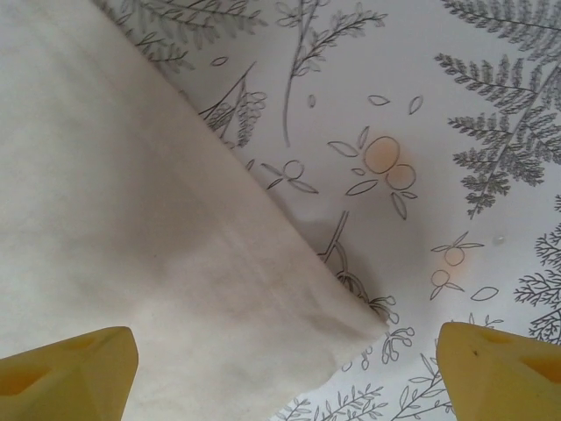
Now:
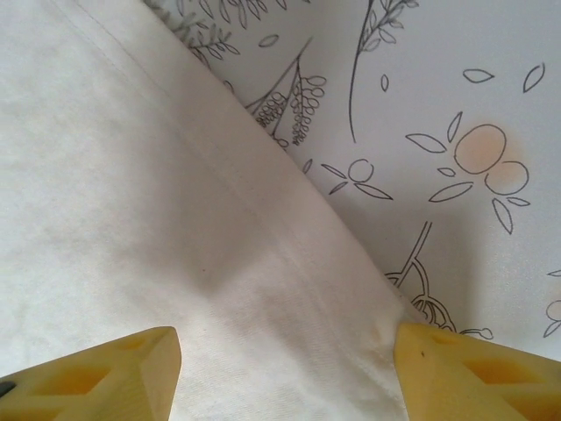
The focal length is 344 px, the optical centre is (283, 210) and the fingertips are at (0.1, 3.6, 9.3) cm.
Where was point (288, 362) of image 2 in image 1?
[233, 336]
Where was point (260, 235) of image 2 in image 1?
[209, 223]
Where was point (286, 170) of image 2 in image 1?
[232, 168]
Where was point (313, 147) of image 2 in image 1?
[255, 149]
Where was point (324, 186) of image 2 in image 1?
[264, 181]
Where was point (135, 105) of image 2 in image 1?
[95, 106]
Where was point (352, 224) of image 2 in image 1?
[287, 213]
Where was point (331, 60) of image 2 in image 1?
[270, 81]
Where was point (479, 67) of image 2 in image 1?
[379, 94]
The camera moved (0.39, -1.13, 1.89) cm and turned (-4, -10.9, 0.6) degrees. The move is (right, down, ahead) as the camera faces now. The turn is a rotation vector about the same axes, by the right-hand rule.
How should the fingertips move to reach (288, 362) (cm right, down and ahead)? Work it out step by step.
Same point in image 1: (233, 336)
Lens distortion: small
Corrected for the turn = (233, 336) rotated by (4, 10.9, -0.6) degrees = (300, 309)
Parallax in y = 309 − 362 = -53 px
Pixels from centre = 309 − 210 = 99 px
Depth = (focal length × move down − pixels from centre × move ahead) ÷ parallax = (344 × (-1.13) − 99 × 1.89) ÷ (-53) = (-388.72 − 187.11) ÷ (-53) = -575.83 ÷ (-53) = 10.9 cm
Right of the camera = (x − centre x) × depth ÷ focal length = (288 − 283) × 10.9 ÷ 344 = 0.2 cm
Down from the camera = (y − centre y) × depth ÷ focal length = (362 − 210) × 10.9 ÷ 344 = 4.8 cm
Offset = (right, down, depth) − fingertips = (0.2, 4.8, 10.9) − (0.1, 3.6, 9.3) = (0.1, 1.2, 1.6) cm
Would the fingertips close on that exact spot? no
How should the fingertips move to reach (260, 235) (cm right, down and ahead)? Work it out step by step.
Same point in image 1: (209, 223)
Lens distortion: small
Corrected for the turn = (209, 223) rotated by (4, 10.9, -0.6) degrees = (276, 199)
Parallax in y = 199 − 235 = -36 px
Pixels from centre = 199 − 210 = -11 px
Depth = (focal length × move down − pixels from centre × move ahead) ÷ parallax = (344 × (-1.13) − (-11) × 1.89) ÷ (-36) = (-388.72 − (-20.79)) ÷ (-36) = -367.93 ÷ (-36) = 10.2 cm
Right of the camera = (x − centre x) × depth ÷ focal length = (260 − 283) × 10.2 ÷ 344 = -0.7 cm
Down from the camera = (y − centre y) × depth ÷ focal length = (235 − 210) × 10.2 ÷ 344 = 0.7 cm
Offset = (right, down, depth) − fingertips = (-0.7, 0.7, 10.2) − (0.1, 3.6, 9.3) = (-0.8, -2.9, 0.9) cm
Would the fingertips close on that exact spot? no
